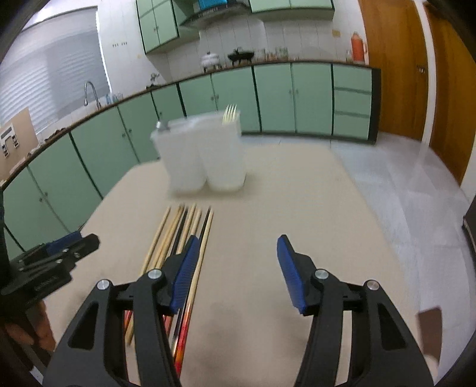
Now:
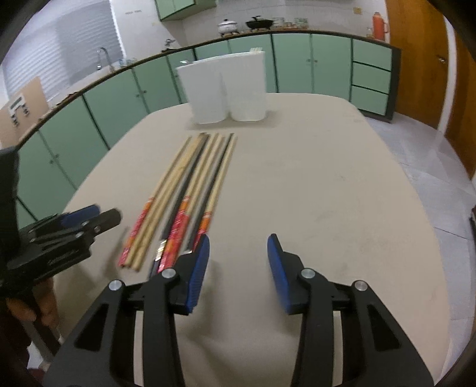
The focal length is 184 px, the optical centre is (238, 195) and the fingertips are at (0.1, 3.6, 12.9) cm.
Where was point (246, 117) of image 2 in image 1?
[225, 184]
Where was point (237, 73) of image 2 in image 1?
[213, 142]
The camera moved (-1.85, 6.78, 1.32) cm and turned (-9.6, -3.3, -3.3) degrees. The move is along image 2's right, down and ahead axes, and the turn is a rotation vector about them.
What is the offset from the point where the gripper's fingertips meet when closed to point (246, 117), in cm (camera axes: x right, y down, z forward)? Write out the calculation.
Same point in image 1: (225, 184)
Lens distortion: too large to triangulate
Estimated depth: about 30.9 cm
Right of the camera: about 1.4 cm
Down from the camera: about -14.0 cm
From the fingertips = (right, down, depth) - fingertips = (1.4, -14.0, 30.9) - (0.1, 3.6, 12.9) = (1.3, -17.6, 18.0) cm
Between the fingers? no
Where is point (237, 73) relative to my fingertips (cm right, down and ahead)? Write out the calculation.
Same point in image 1: (213, 142)
Lens distortion: too large to triangulate
Estimated depth: about 24.7 cm
Right of the camera: about -0.2 cm
Down from the camera: about -19.6 cm
From the fingertips = (right, down, depth) - fingertips = (-0.2, -19.6, 24.7) - (0.1, 3.6, 12.9) = (-0.3, -23.2, 11.8) cm
Between the fingers? no
